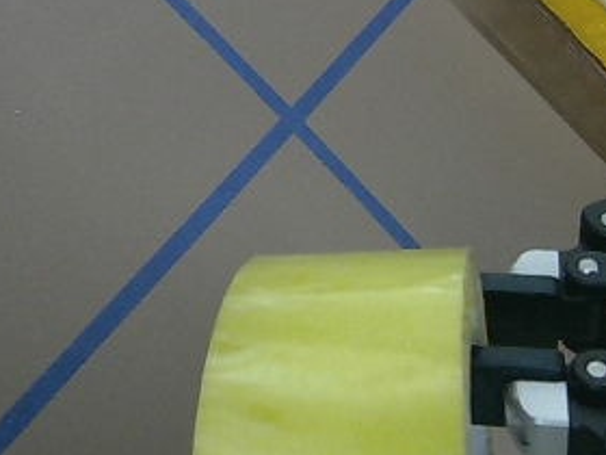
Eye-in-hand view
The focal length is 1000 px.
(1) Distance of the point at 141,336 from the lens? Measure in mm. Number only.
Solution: 453
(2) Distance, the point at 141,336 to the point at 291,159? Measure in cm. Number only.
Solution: 12.8
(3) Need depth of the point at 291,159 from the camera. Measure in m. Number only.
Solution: 0.524
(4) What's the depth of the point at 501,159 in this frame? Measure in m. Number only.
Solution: 0.602
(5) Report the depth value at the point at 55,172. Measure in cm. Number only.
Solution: 45.3
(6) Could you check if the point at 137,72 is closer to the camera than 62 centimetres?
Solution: Yep
